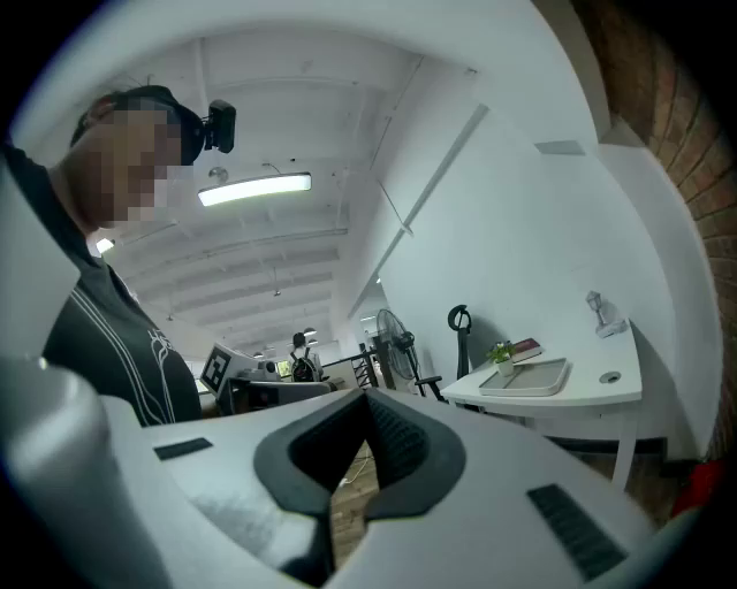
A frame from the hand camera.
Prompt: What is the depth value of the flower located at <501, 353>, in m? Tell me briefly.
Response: The camera is 0.58m from the flower located at <501, 353>.

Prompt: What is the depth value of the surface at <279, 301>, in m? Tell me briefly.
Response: The camera is 4.82m from the surface at <279, 301>.

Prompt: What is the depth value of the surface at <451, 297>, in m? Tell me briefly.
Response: The camera is 1.34m from the surface at <451, 297>.

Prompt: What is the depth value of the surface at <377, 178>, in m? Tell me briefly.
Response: The camera is 1.89m from the surface at <377, 178>.

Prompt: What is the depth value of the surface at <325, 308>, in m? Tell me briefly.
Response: The camera is 5.63m from the surface at <325, 308>.

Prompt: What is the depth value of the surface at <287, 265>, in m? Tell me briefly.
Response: The camera is 3.77m from the surface at <287, 265>.

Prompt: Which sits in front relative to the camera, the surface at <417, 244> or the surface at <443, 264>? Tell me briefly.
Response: The surface at <443, 264>, it seems.

